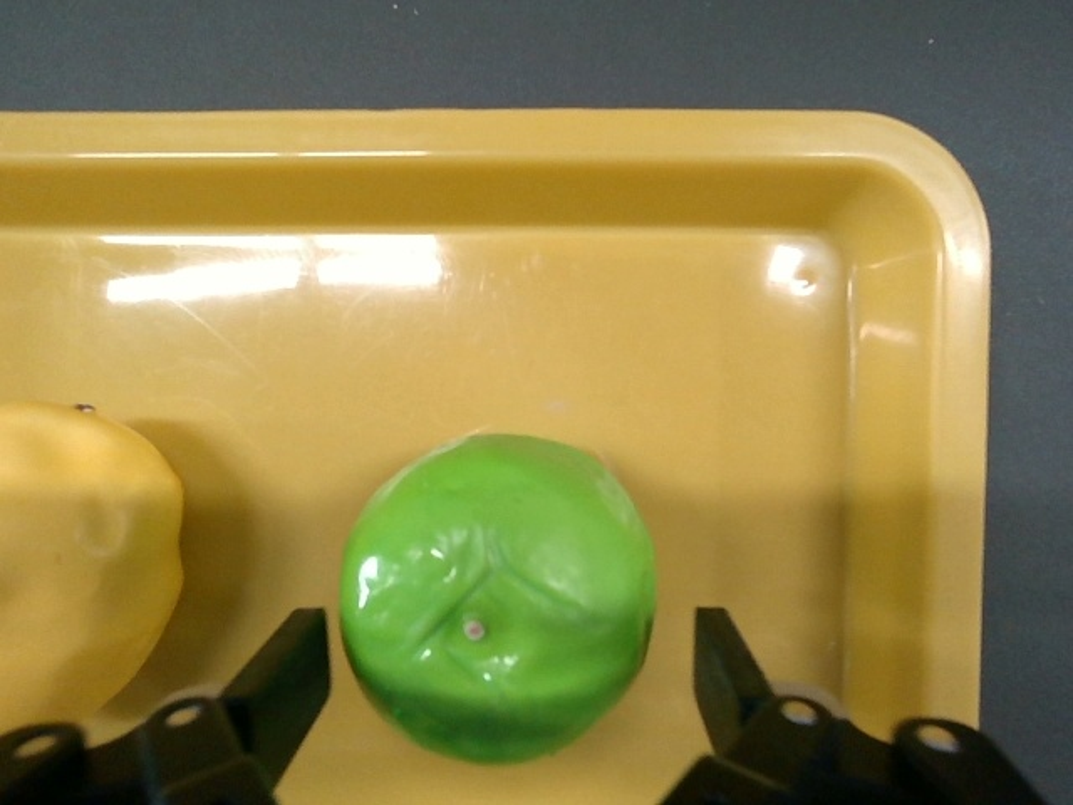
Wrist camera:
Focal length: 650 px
Width of the green apple at (498, 597) please.
[A] 0.098 m
[B] 0.066 m
B
how far is it the green apple at (498, 597) to the potato at (76, 564)
[A] 0.103 m
[B] 0.206 m
A
Is the tray at (502, 186) nearer to the camera than the potato at (76, 564), or the other way round?
[A] the potato
[B] the tray
A
